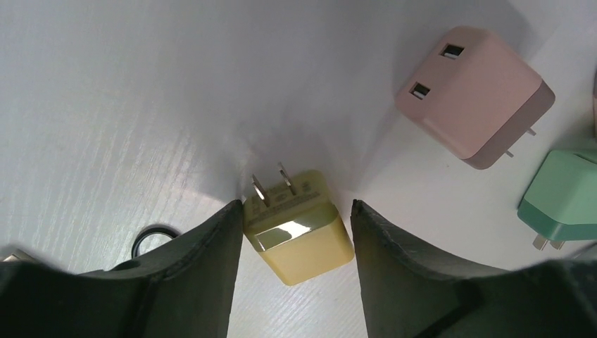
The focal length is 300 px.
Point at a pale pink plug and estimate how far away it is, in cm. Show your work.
Pixel: (475, 96)
Endpoints: (428, 55), (521, 136)
Apparent size = √((521 − 428)² + (136 − 55)²) = 123 px
Physical size ≈ 5.0 cm
Distance from the camera = focal length × physical size ÷ apparent size = 300 × 5.0 ÷ 123 = 12.2 cm
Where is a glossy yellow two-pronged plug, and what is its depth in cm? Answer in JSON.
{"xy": [293, 227], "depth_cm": 13.2}
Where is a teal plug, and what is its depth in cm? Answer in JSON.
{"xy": [558, 204], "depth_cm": 15.6}
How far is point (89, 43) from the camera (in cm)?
10.5
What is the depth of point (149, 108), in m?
0.120
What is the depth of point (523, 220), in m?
0.178
